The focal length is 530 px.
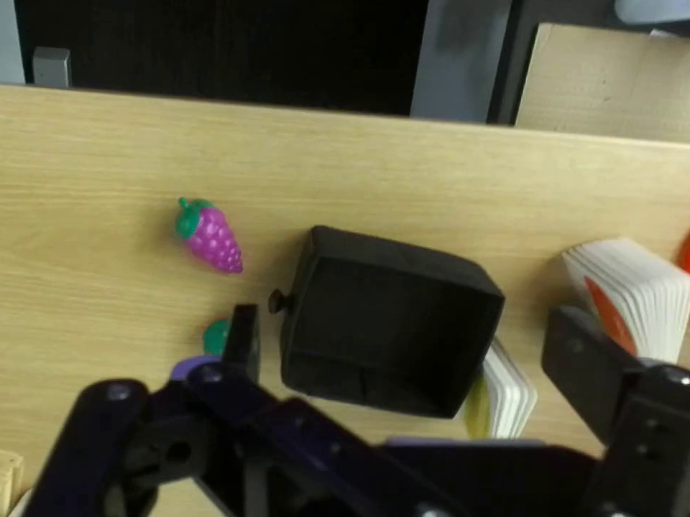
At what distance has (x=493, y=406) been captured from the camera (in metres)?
0.461

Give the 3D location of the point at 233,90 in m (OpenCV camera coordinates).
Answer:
(-0.261, -0.392, 1.215)

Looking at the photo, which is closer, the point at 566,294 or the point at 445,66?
the point at 566,294

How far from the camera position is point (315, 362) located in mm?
507

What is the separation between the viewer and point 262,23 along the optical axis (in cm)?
115.8

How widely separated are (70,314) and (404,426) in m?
0.366

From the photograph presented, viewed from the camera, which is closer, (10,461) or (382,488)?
(382,488)

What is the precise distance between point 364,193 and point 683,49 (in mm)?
472

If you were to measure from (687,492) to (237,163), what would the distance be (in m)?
0.410

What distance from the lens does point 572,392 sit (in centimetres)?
15.0

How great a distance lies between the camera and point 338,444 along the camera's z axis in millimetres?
87

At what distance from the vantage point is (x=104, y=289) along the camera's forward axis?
48.8cm

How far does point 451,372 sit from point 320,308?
13.7 cm

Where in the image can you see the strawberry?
[215, 336]

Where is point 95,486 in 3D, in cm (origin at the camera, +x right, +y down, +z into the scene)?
(-3.9, 3.6, 8.0)

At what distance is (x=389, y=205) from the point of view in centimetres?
47.3

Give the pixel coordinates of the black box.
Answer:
[404, 258]

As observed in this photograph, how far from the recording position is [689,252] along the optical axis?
51.7cm

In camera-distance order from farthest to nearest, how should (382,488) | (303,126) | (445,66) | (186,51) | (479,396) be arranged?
(186,51), (445,66), (479,396), (303,126), (382,488)
